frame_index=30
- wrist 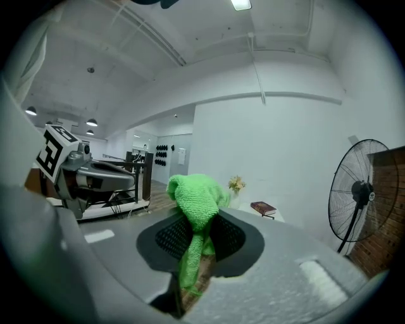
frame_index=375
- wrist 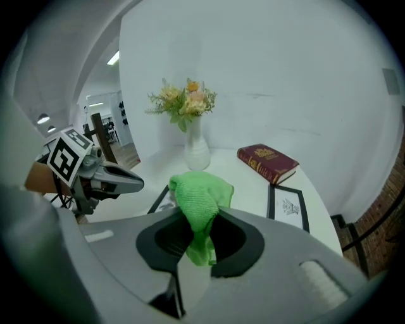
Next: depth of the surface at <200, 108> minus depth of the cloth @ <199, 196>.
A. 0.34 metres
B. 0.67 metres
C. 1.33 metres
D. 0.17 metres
D. 0.17 metres

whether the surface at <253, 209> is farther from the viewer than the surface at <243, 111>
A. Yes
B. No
B. No

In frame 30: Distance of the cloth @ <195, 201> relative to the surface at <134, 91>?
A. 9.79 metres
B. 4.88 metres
B. 4.88 metres

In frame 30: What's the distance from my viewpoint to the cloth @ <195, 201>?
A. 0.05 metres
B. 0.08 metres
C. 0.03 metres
B. 0.08 metres

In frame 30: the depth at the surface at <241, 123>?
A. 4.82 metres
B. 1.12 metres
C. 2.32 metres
B. 1.12 metres

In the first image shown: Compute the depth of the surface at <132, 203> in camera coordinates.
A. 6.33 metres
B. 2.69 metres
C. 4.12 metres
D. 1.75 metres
D. 1.75 metres

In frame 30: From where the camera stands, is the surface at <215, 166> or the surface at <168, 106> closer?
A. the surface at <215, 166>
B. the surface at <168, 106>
A. the surface at <215, 166>

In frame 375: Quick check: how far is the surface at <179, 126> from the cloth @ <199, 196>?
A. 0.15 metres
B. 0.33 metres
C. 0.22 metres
C. 0.22 metres

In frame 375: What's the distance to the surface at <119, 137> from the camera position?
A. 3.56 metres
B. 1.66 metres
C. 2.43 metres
A. 3.56 metres

